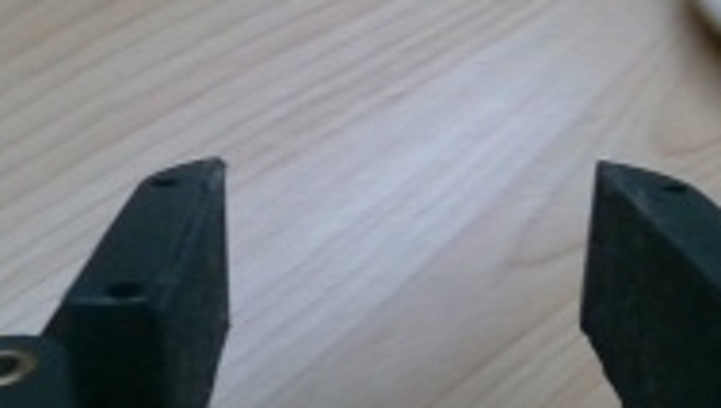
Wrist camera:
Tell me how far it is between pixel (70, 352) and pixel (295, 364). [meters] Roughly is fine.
The distance is about 0.08 m.

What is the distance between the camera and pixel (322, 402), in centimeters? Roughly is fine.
Somewhere near 15 cm.

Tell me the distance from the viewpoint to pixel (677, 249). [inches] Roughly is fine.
3 in, roughly.

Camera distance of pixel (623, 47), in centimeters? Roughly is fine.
It's 20 cm away.

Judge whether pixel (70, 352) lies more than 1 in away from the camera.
yes

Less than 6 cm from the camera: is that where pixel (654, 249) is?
no

